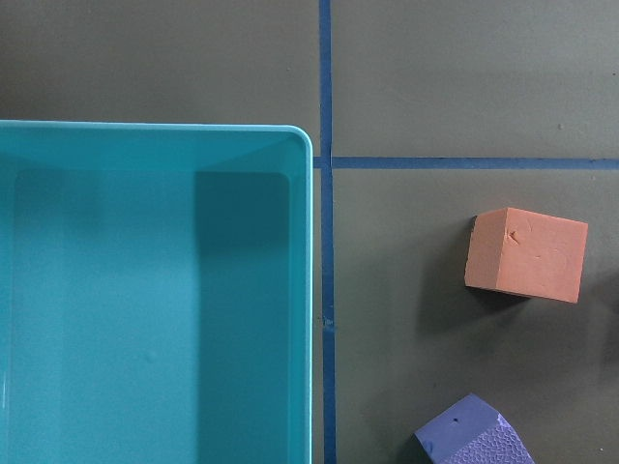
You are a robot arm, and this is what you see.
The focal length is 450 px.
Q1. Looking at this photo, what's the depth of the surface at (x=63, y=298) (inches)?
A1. 14.3 inches

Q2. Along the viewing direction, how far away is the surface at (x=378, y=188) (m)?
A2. 0.387 metres

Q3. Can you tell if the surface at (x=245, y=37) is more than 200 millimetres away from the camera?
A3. Yes

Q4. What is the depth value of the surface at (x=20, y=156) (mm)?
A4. 331 millimetres

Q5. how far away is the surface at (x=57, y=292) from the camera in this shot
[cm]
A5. 36.4 centimetres

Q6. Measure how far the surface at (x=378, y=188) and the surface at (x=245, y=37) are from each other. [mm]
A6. 172 millimetres

